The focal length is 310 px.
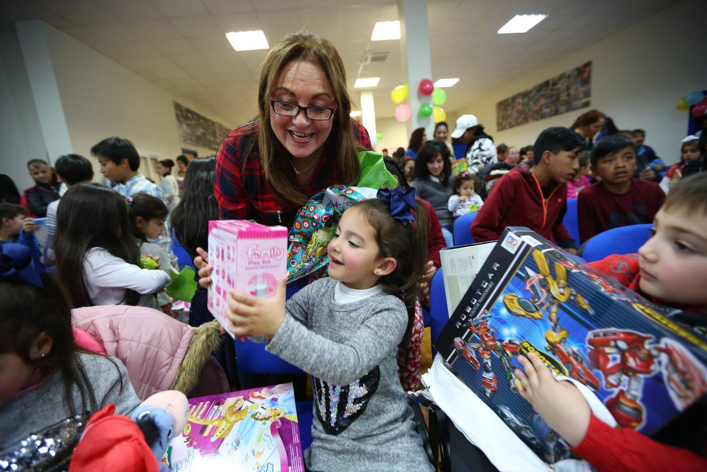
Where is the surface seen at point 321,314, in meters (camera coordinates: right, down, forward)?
(-0.10, 0.25, 0.98)

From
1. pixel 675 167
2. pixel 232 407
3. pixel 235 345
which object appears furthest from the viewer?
pixel 675 167

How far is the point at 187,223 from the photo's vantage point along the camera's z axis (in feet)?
4.88

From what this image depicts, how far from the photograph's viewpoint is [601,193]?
2029 mm

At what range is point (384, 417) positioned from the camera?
2.89 feet

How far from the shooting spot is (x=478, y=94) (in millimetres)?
11023

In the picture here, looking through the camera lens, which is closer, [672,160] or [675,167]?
[675,167]

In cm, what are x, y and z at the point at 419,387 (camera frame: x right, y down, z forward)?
(29, 66, 135)

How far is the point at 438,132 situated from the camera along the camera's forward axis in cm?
460

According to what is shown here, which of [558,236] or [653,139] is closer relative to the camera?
[558,236]

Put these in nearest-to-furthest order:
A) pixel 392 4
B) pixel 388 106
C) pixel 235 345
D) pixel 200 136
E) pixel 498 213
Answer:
pixel 235 345 < pixel 498 213 < pixel 392 4 < pixel 200 136 < pixel 388 106

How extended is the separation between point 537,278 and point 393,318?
36cm

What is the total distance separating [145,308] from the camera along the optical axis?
1.05 meters

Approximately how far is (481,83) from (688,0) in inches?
189

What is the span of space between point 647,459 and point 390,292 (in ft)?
2.02

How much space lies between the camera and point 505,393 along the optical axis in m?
0.73

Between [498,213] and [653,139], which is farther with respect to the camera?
[653,139]

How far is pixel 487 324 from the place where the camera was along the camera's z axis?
2.50 feet

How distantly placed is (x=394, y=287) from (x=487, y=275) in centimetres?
30

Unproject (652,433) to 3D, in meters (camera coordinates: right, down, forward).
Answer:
(0.48, 0.32, 0.50)

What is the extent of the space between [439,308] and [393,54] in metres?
6.54

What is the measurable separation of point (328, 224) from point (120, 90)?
6.65 metres

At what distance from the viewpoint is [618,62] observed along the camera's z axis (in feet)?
21.4
